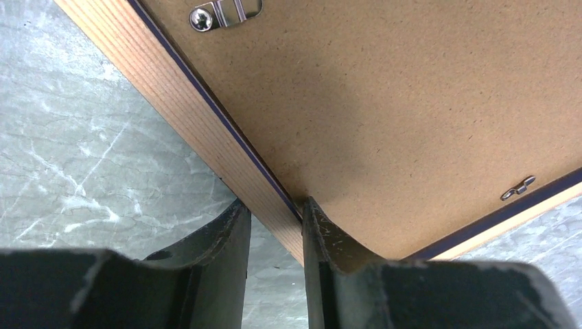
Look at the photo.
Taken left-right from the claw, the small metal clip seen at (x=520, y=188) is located 16cm to the right.
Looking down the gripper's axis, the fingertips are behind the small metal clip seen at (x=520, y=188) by 3cm.
